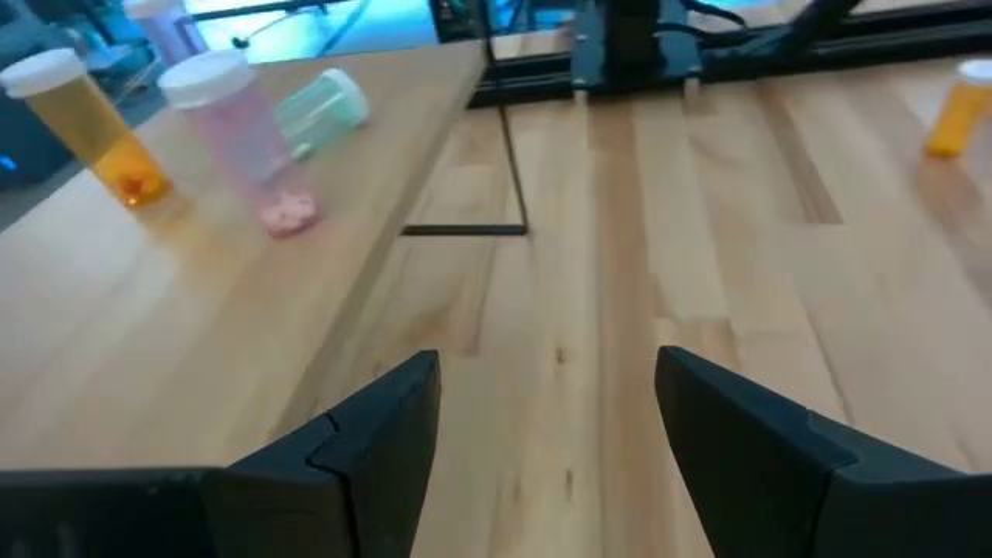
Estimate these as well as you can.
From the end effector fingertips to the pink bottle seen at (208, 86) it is 5.3 in.
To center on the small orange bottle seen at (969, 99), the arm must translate right.
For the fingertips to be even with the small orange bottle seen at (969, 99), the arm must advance 10.6 in.
